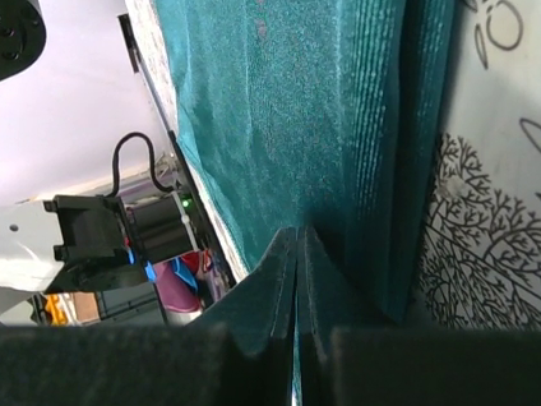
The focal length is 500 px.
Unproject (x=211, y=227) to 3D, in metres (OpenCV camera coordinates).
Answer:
(-0.055, 0.023, 0.478)

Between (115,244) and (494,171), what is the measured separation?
435 mm

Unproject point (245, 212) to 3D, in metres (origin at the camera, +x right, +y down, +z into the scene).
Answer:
(-0.011, 0.004, 0.229)

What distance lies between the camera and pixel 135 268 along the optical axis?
0.475m

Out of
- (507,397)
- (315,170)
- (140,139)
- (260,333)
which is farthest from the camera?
(140,139)

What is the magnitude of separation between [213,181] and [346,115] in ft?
0.654

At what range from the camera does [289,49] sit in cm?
11.6

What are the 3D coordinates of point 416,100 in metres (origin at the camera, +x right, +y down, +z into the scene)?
(0.021, -0.015, 0.072)

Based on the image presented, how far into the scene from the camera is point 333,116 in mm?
104

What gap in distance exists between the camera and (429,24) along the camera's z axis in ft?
0.207

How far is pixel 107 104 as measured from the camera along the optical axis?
0.751 metres

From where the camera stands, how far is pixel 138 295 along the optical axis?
2.614m

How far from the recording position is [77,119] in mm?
750

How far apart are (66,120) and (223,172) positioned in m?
0.580

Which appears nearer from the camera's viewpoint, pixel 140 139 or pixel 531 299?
pixel 531 299

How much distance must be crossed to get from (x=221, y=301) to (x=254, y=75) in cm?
7.9

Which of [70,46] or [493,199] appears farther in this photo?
[70,46]

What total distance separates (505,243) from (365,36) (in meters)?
0.036

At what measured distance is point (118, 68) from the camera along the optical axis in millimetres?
708

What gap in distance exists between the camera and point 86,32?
64.5cm

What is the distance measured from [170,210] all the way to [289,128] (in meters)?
0.369

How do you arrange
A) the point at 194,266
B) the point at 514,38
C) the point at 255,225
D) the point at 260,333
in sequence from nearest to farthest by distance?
1. the point at 514,38
2. the point at 260,333
3. the point at 255,225
4. the point at 194,266

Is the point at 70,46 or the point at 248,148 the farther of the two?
the point at 70,46
